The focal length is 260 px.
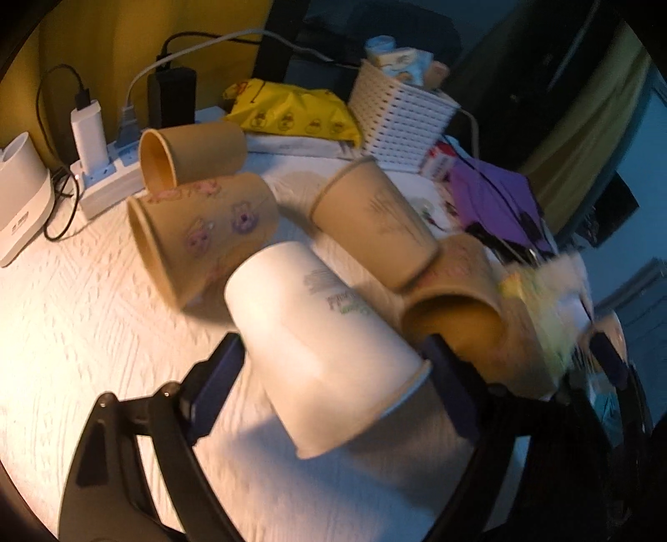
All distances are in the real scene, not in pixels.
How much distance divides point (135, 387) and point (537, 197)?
43.89 inches

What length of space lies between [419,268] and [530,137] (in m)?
0.918

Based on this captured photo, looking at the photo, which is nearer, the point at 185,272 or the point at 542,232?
the point at 185,272

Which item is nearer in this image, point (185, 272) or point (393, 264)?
point (185, 272)

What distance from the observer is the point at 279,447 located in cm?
12.1

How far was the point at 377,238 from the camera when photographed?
0.167 metres

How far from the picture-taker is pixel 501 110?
0.632 m

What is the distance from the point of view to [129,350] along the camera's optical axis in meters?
0.118

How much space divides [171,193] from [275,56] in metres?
0.227

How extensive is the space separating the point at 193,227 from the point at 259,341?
2.58 inches

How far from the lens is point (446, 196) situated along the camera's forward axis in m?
0.316

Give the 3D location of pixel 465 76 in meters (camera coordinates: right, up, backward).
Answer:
(0.484, 0.706, -0.626)

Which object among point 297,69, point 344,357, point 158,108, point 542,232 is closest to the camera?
point 344,357

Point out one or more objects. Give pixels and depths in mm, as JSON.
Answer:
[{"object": "white paper cup", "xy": [321, 337], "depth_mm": 91}]

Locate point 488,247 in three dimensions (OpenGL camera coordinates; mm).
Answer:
(198, 30, -278)

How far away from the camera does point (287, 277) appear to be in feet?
0.349

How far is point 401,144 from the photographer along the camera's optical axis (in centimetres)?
27.3

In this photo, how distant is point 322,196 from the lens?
0.170 m
